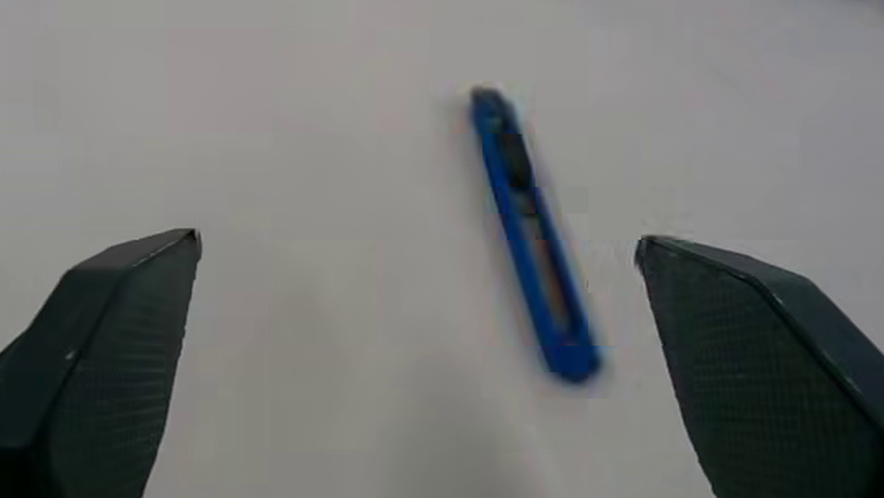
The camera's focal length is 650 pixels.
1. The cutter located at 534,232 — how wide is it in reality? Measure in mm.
17 mm
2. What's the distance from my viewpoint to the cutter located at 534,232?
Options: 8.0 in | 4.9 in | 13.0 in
8.0 in
